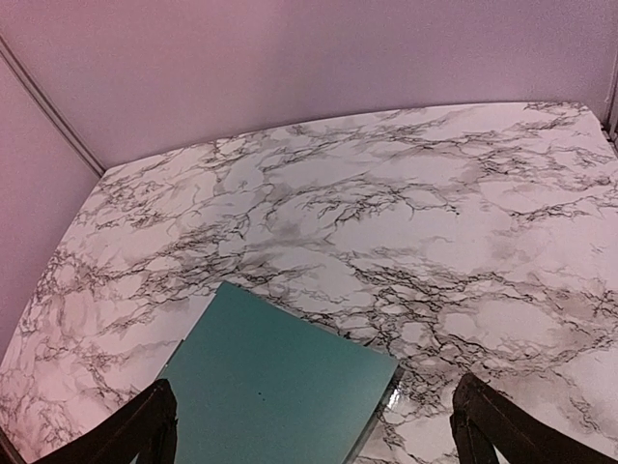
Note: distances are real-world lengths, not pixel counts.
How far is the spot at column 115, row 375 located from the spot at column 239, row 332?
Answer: 20.4cm
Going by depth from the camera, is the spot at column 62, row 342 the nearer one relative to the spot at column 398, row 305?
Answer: no
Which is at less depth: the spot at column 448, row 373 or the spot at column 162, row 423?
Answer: the spot at column 162, row 423
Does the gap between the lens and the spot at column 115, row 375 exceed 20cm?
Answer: yes
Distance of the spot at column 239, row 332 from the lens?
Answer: 34.6cm
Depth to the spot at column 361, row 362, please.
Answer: 26.8cm
